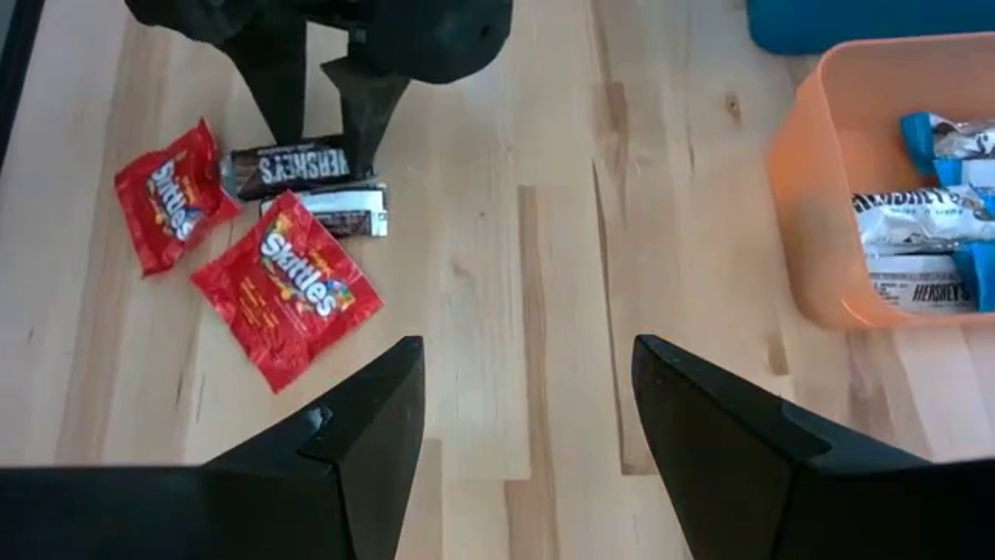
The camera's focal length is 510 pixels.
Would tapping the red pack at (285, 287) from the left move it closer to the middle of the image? yes
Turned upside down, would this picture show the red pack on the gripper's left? no
